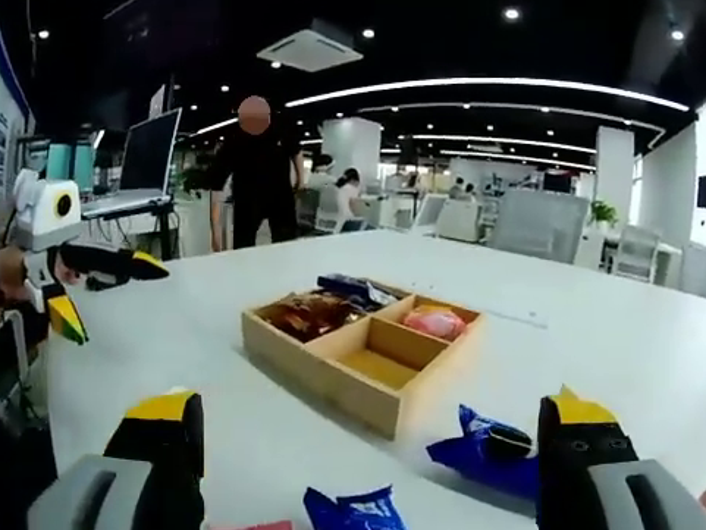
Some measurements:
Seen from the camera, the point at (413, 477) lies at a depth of 175 millimeters.
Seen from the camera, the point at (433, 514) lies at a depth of 142 millimeters.
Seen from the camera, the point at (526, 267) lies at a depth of 782 millimeters.
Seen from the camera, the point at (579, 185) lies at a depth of 4583 millimeters.
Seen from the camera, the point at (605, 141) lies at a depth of 3621 millimeters.
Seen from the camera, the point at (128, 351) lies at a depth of 283 millimeters.
